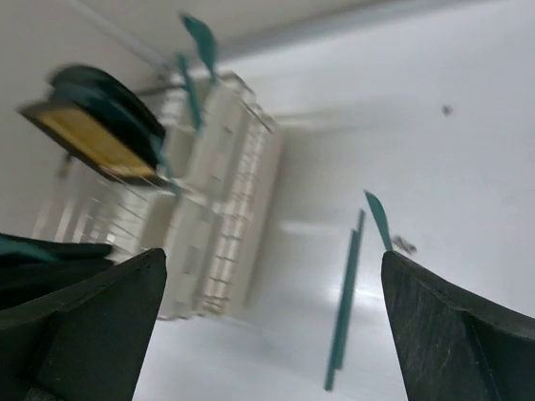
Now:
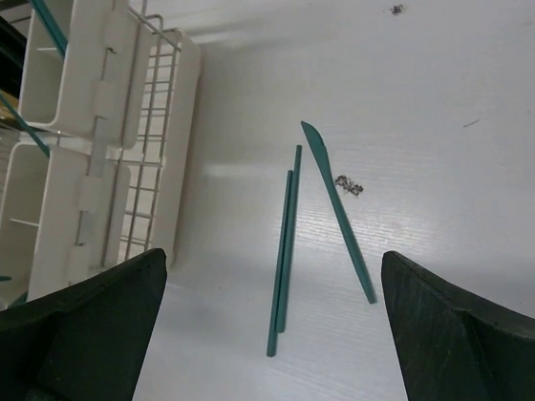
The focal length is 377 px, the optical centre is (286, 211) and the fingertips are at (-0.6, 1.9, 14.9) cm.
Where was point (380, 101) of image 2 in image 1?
[431, 178]
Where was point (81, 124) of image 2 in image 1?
[202, 182]
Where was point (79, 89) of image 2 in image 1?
[205, 156]
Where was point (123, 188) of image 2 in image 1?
[218, 235]
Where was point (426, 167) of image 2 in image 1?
[469, 233]
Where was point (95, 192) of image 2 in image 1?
[202, 233]
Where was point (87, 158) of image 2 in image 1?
[200, 206]
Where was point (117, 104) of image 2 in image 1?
[226, 169]
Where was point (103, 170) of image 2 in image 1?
[209, 217]
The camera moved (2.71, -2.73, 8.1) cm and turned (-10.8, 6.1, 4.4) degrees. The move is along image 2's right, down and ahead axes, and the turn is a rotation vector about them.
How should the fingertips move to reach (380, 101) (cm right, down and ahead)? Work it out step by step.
In image 1: (431, 178)
Lens distortion: small
Without the rotation = (431, 178) rotated by (10.8, -6.1, -4.4) degrees = (385, 97)
Disparity in x = 385 − 380 = 5 px, too small to triangulate
Depth by eye ≈ 34.2 cm
Right of the camera = (x − centre x) × depth ÷ focal length = (380 − 286) × 34.2 ÷ 377 = 8.5 cm
Down from the camera = (y − centre y) × depth ÷ focal length = (101 − 211) × 34.2 ÷ 377 = -10.0 cm
Offset = (right, down, depth) − fingertips = (8.5, -10.0, 34.2) − (-0.6, 1.9, 14.9) = (9.1, -11.9, 19.3) cm
Is that point where the fingertips would close? no
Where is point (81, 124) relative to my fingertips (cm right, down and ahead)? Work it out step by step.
In image 1: (202, 182)
Lens distortion: small
Without the rotation = (202, 182) rotated by (10.8, -6.1, -4.4) degrees = (150, 115)
Disparity in x = 150 − 81 = 69 px
Pixels from centre = 150 − 286 = -136 px
Depth = (focal length × move right − pixels from centre × move ahead) ÷ disparity = (377 × 2.71 − (-136) × 8.1) ÷ 69 = (1021.67 − (-1101.6)) ÷ 69 = 2123.27 ÷ 69 = 30.8 cm
Right of the camera ≈ -17.0 cm
Down from the camera ≈ -7.2 cm
Offset = (right, down, depth) − fingertips = (-17.0, -7.2, 30.8) − (-0.6, 1.9, 14.9) = (-16.4, -9.1, 15.9) cm
Is that point where the fingertips would close? no
